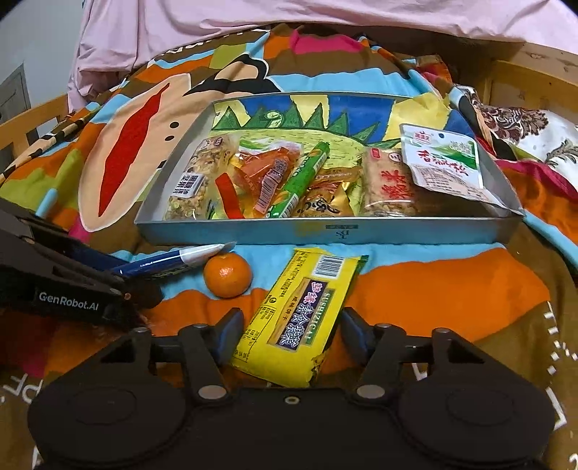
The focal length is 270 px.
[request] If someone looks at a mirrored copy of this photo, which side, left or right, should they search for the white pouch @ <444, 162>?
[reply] left
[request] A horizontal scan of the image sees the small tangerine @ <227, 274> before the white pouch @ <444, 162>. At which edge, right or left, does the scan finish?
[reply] right
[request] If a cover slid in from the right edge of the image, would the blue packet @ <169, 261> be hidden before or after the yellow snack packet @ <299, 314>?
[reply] after
